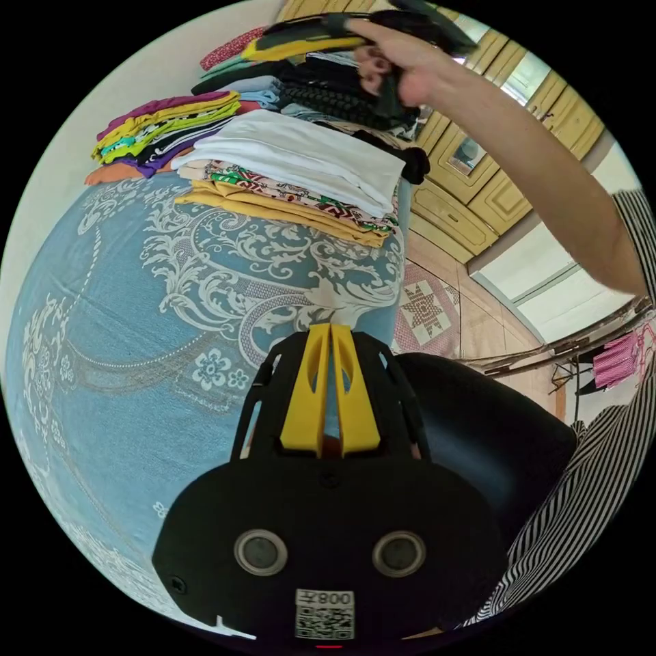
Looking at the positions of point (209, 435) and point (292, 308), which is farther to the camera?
point (292, 308)

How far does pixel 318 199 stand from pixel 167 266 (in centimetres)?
32.5

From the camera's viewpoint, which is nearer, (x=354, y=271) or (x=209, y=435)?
(x=209, y=435)

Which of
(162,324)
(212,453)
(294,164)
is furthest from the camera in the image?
(294,164)

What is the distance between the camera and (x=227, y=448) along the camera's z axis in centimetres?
21.3

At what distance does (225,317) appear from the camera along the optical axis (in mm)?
273

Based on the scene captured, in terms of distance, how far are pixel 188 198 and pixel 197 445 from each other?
52.4cm

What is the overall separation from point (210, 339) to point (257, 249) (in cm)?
18.7

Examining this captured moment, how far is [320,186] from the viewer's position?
30.8 cm

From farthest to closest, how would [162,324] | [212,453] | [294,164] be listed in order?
[294,164] → [162,324] → [212,453]

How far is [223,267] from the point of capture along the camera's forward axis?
11.78 inches

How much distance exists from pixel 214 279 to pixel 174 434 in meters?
0.258

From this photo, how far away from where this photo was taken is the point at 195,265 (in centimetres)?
28.9

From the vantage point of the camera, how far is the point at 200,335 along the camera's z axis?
0.255m

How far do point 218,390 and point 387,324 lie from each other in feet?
0.986

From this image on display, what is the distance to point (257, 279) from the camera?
0.306m

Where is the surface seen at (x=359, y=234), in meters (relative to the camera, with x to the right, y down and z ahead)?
(0.060, -0.205, 0.360)

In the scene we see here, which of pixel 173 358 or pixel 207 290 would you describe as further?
pixel 207 290

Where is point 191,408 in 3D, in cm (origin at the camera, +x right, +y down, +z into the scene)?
(-19.8, 10.6, 21.9)

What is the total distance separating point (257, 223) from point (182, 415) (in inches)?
15.05

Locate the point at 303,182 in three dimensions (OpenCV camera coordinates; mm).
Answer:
(-54, -298, 305)

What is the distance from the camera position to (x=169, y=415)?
206mm

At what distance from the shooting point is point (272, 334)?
11.08 inches
